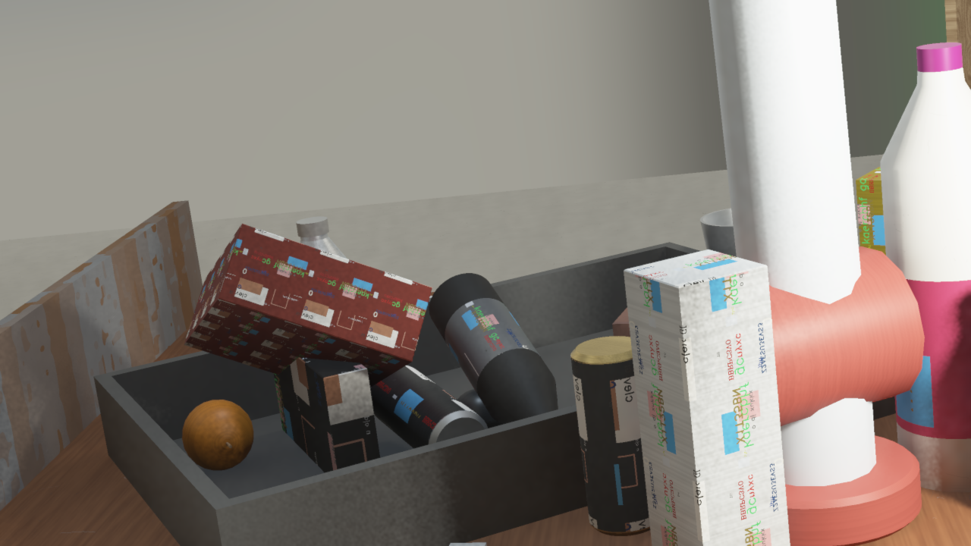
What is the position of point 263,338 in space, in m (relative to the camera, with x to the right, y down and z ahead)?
(-0.179, 0.053, 1.288)

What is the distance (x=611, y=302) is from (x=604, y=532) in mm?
516

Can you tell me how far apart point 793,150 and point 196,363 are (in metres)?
0.639

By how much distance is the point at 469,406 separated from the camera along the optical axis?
1323 millimetres

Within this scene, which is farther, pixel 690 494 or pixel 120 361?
pixel 120 361

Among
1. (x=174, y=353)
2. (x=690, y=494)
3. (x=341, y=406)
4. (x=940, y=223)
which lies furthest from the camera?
(x=174, y=353)

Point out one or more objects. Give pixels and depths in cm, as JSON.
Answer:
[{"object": "can", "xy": [610, 436], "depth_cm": 110.7}]

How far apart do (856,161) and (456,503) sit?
4692 millimetres

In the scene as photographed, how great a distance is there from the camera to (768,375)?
1006 millimetres

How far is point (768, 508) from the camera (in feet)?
3.357

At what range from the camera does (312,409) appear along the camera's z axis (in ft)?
4.298

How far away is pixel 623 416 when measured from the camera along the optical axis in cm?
110.3

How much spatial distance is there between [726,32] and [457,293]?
0.405m

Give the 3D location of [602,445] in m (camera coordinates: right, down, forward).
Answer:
(0.081, 0.120, 1.111)

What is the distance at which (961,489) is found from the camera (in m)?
1.131

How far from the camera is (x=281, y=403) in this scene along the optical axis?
56.01 inches

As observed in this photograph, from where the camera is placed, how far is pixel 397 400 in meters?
1.314

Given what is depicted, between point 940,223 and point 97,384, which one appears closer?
point 940,223
